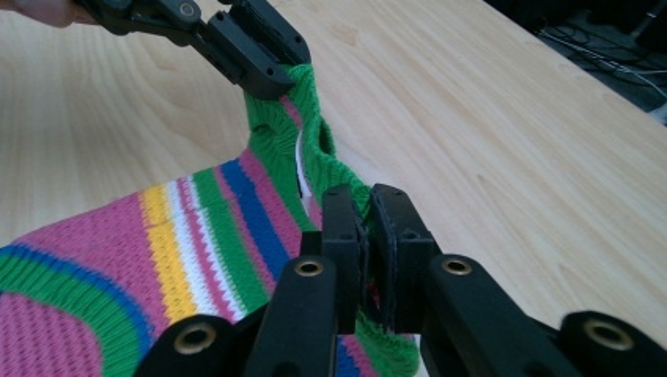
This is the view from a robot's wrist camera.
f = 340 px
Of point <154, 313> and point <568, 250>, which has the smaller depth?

point <154, 313>

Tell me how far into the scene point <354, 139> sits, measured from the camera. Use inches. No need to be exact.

approximately 10 inches

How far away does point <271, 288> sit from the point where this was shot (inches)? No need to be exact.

approximately 7 inches

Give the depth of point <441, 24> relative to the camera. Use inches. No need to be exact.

approximately 14 inches

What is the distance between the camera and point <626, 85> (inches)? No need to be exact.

approximately 52 inches

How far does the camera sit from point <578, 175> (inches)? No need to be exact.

approximately 10 inches

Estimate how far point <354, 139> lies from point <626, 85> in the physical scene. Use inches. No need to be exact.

approximately 63 inches

